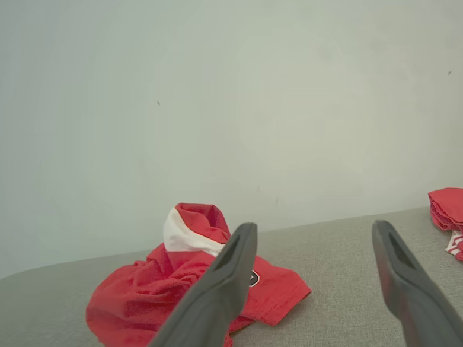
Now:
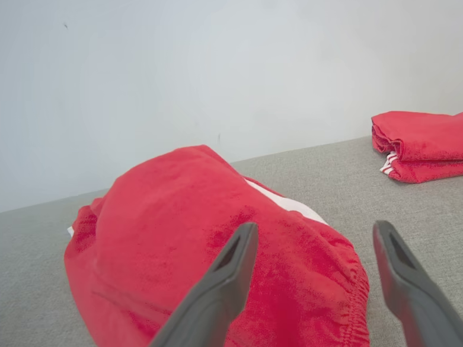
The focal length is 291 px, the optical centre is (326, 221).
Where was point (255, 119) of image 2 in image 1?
[313, 186]
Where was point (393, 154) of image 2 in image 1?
[459, 235]
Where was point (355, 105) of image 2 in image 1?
[407, 175]
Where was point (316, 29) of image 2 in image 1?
[374, 112]
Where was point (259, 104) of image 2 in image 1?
[318, 173]
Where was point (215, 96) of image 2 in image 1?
[279, 167]
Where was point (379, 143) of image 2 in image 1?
[440, 220]
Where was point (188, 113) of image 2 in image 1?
[254, 180]
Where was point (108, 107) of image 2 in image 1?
[186, 173]
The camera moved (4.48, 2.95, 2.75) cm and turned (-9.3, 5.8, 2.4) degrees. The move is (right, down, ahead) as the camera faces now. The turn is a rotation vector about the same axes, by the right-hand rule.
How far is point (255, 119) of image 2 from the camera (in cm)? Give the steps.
Match in image 1: (313, 186)
Lens distortion: small
Corrected for the turn = (313, 186) rotated by (9.3, -5.8, -2.4) degrees = (280, 137)
Disparity in x = 280 - 255 = 25 px
Pixels from centre = 280 - 326 = -46 px
Depth = (focal length × move right - pixels from centre × move ahead) / disparity = (291 × 4.48 - (-46) × 2.75) / 25 = (1303.68 - (-126.5)) / 25 = 1430.18 / 25 = 57.2 cm
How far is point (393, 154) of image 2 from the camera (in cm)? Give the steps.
Match in image 1: (459, 235)
Lens distortion: small
Corrected for the turn = (459, 235) rotated by (9.3, -5.8, -2.4) degrees = (425, 183)
Disparity in x = 425 - 393 = 32 px
Pixels from centre = 425 - 326 = 99 px
Depth = (focal length × move right - pixels from centre × move ahead) / disparity = (291 × 4.48 - 99 × 2.75) / 32 = (1303.68 - 272.25) / 32 = 1031.43 / 32 = 32.2 cm
